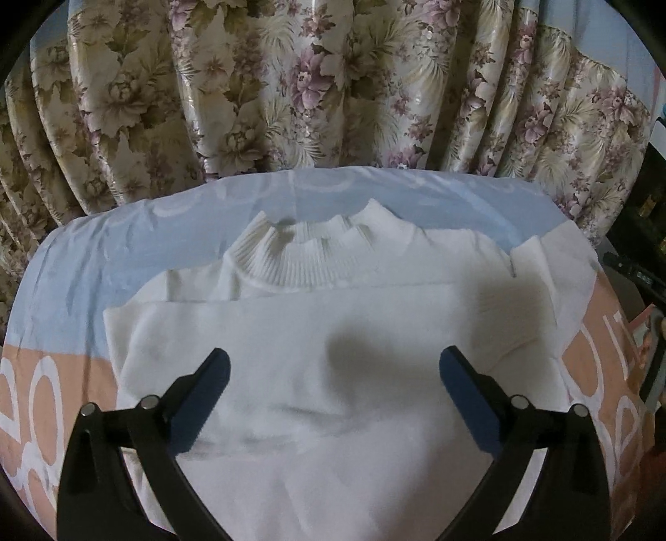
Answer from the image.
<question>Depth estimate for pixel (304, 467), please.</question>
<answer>5.1 in.</answer>
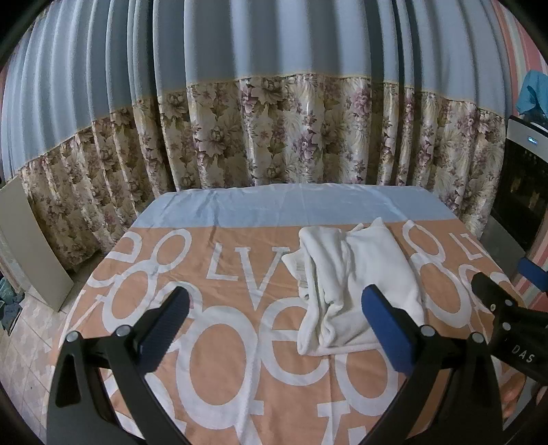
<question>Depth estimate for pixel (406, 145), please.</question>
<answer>28.2 in.</answer>
